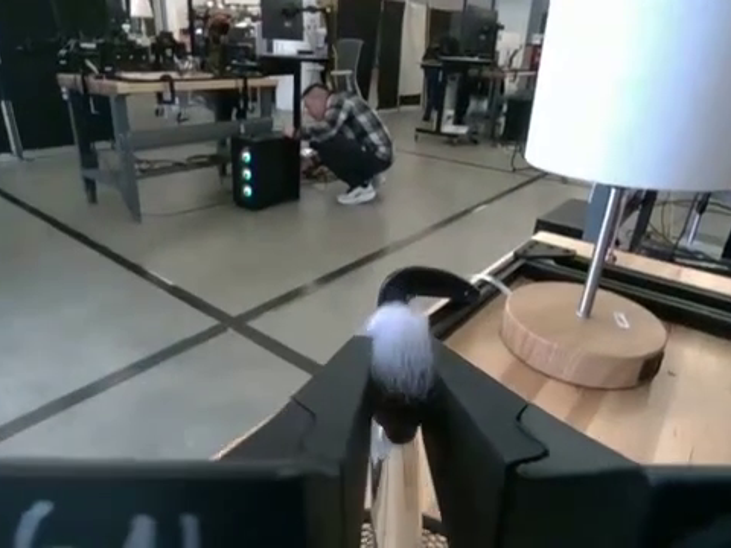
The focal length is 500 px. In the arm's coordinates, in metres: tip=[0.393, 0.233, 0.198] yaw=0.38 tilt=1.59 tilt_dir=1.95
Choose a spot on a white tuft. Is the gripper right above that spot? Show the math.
White tuft: pixel (401, 353)
Spot straight below the gripper: (404, 365)
Error right in the image ≈ -0.003 m
Error up in the image ≈ -0.010 m (as if seen from straight overhead; perspective puts the point's pixel above the landing spot)
Image right, in the arm's axes = (cos(yaw), sin(yaw)) = (cos(0.38), sin(0.38)) = (0.929, 0.371)
Image up, in the arm's axes = (-sin(yaw), cos(yaw)) = (-0.371, 0.929)
Move = error right × image right + error up × image up = -0.003 × (0.929, 0.371) + (-0.010) × (-0.371, 0.929) = (0.001, -0.010) m
New position = tip + move = (0.393, 0.233) + (0.001, -0.010) = (0.394, 0.223) m
Distance to move = √(0.001² + (-0.010)²) = 0.010 m
Lined up (within 0.02 m)? 0.010 < 0.02, so yes
